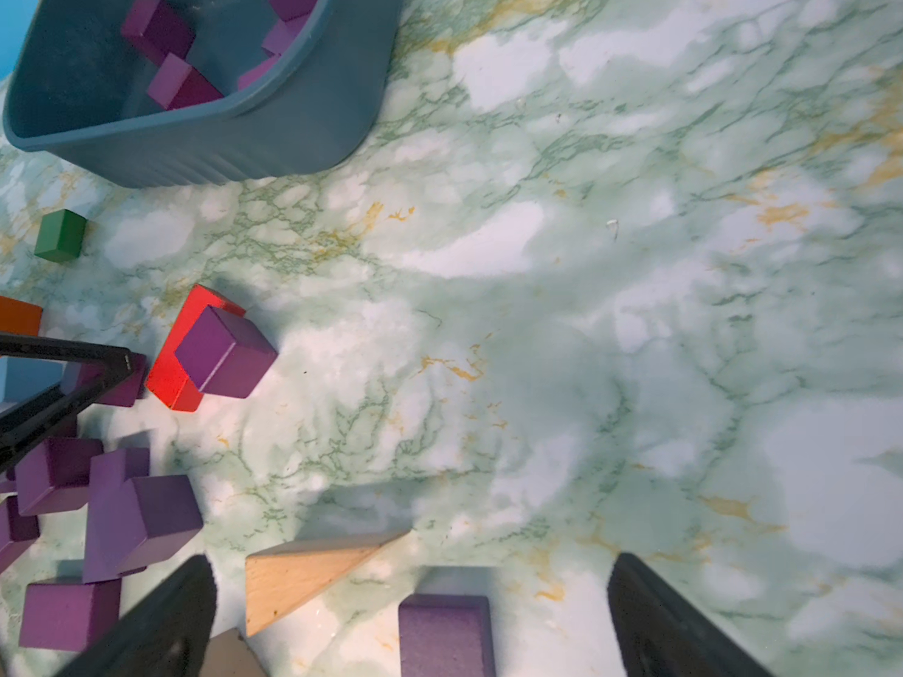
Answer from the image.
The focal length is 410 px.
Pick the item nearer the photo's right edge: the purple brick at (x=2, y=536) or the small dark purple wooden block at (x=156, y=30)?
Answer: The small dark purple wooden block
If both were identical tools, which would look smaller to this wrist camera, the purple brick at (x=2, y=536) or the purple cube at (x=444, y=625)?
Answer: The purple brick
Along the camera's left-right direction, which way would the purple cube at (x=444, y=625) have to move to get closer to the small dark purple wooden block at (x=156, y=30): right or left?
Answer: Left
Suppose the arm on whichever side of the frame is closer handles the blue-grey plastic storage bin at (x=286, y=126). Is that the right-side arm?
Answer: No
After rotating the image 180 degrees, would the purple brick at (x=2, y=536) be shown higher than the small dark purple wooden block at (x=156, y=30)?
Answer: Yes
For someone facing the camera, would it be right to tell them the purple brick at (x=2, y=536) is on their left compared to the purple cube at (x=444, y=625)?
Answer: No
